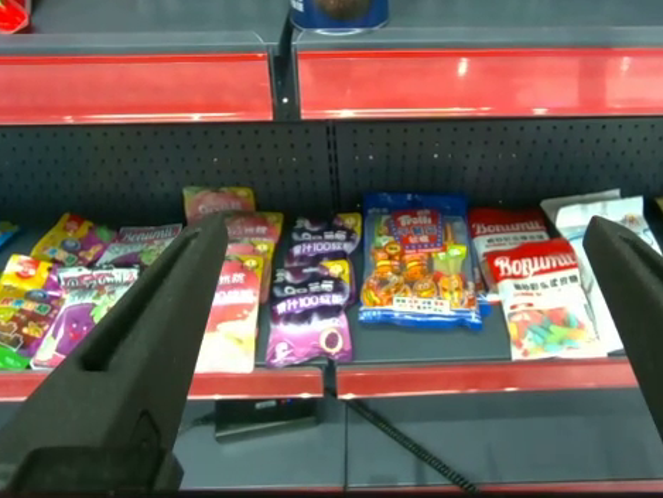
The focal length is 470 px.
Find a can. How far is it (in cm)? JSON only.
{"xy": [351, 17], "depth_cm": 28.1}
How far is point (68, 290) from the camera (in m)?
0.627
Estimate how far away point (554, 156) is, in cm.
72.7
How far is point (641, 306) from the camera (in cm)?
10.1
